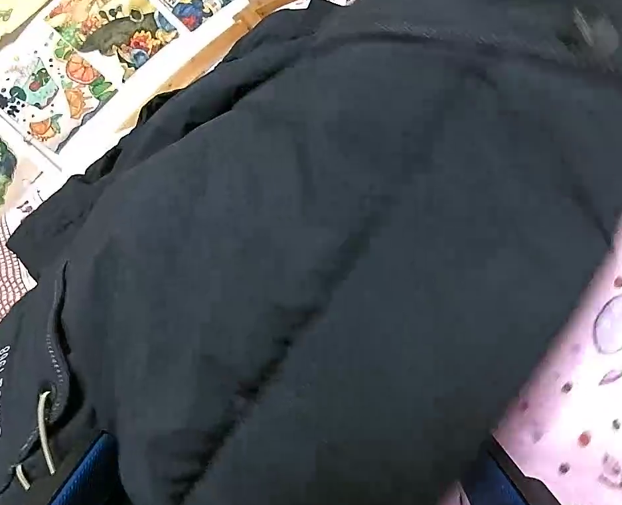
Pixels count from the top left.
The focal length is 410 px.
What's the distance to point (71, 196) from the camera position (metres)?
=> approx. 0.461 metres
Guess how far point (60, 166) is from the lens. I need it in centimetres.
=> approx. 102.4 centimetres
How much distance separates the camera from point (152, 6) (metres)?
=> approx. 1.028 metres
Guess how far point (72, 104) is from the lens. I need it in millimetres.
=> approx. 994 millimetres
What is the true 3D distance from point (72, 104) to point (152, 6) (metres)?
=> approx. 0.385 metres
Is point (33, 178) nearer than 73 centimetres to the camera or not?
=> nope
